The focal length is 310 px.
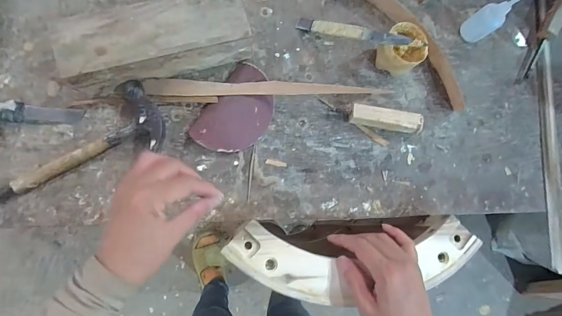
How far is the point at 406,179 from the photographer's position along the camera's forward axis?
424 mm

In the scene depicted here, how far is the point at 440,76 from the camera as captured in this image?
445 mm

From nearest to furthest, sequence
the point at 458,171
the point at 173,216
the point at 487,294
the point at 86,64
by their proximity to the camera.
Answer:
the point at 173,216 < the point at 86,64 < the point at 458,171 < the point at 487,294

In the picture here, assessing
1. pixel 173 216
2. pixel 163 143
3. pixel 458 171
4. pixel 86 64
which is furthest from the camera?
pixel 458 171

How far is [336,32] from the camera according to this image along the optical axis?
0.405 m

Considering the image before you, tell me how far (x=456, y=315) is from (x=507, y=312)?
223mm

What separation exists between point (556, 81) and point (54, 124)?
2.294 ft

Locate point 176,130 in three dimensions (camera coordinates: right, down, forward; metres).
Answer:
(-0.134, -0.035, 0.399)

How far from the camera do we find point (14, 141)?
0.374 m

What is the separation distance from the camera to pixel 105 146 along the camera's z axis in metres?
0.373

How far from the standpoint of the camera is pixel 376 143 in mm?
425

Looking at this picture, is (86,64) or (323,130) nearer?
(86,64)

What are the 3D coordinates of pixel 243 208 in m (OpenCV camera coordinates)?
(-0.048, 0.064, 0.396)

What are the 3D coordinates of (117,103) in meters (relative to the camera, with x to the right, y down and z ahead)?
(-0.206, -0.069, 0.393)

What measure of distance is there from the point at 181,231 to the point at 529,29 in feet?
1.862

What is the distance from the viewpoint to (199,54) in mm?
360

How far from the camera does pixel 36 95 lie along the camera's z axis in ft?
1.256

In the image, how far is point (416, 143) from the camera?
0.431 m

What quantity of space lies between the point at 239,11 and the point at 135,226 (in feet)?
0.833

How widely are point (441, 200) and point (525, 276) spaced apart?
4.168 feet

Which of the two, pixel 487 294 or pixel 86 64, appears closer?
pixel 86 64

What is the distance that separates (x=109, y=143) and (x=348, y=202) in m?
0.306
